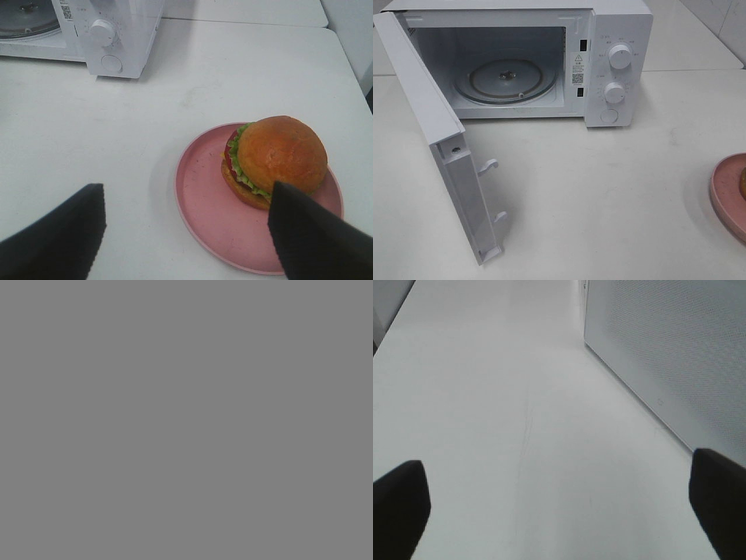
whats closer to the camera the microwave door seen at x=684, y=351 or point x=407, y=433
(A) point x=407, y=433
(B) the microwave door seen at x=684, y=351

(B)

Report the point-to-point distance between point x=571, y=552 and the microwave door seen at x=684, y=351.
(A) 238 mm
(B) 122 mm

(A)

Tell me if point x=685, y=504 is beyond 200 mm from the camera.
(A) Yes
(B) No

(A)

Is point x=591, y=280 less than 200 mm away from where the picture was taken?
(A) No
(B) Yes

(A)

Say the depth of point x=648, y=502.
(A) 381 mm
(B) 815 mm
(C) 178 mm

(A)

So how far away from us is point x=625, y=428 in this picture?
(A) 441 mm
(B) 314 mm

(A)

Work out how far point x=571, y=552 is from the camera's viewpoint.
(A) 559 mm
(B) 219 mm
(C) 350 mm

(C)

